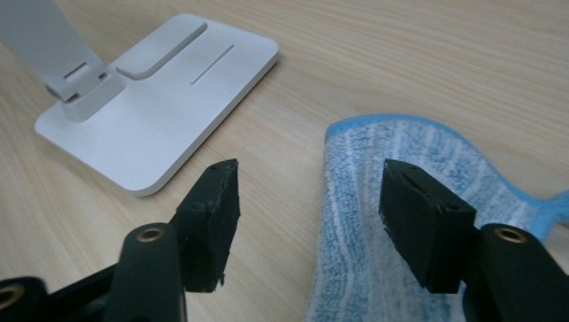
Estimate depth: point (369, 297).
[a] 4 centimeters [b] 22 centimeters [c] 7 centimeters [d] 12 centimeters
[d]
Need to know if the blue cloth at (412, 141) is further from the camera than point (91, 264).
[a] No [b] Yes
[a]
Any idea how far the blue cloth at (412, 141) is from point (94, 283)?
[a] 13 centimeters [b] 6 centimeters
[a]
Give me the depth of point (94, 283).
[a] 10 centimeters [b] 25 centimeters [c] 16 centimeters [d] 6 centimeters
[d]
